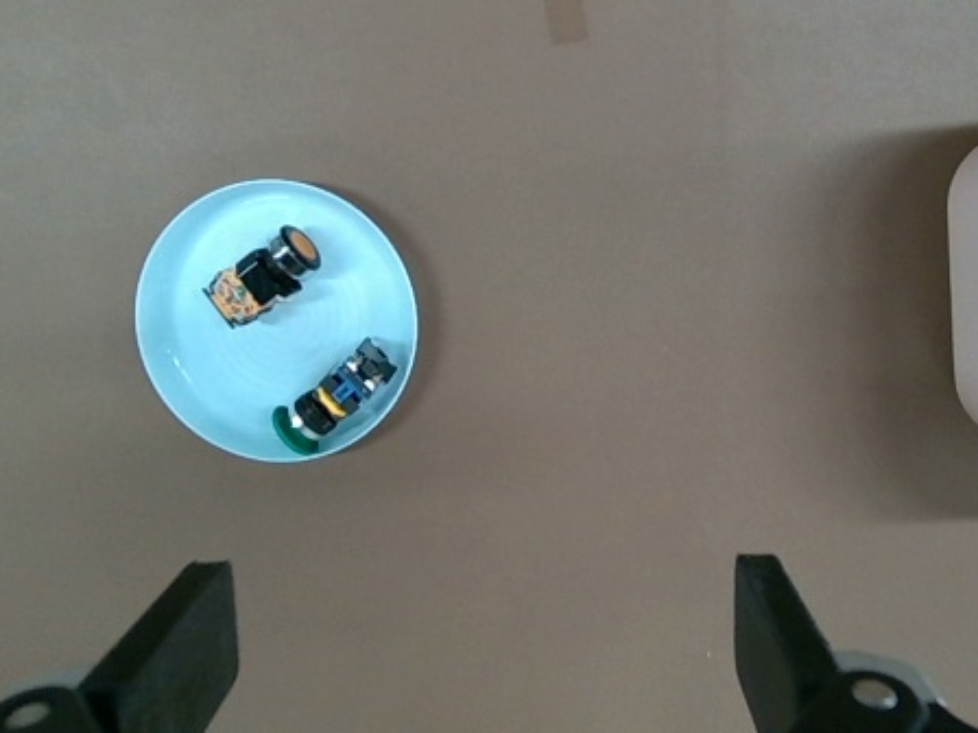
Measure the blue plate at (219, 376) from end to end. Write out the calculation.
Actual span ≈ 18.6 cm
Opposite edges: (136, 321), (418, 321)
Apparent span = 418 − 136 = 282 px
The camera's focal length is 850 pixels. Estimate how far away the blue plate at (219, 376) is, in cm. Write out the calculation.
Distance from the camera = focal length × actual span ÷ apparent span = 850 × 18.6 ÷ 282 = 56.1 cm
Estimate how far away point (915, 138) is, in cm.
52.3
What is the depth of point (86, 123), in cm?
55.5
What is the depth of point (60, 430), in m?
0.579
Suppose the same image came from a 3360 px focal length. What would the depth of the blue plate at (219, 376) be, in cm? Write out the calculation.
Distance from the camera = focal length × actual span ÷ apparent span = 3360 × 18.6 ÷ 282 = 221.6 cm
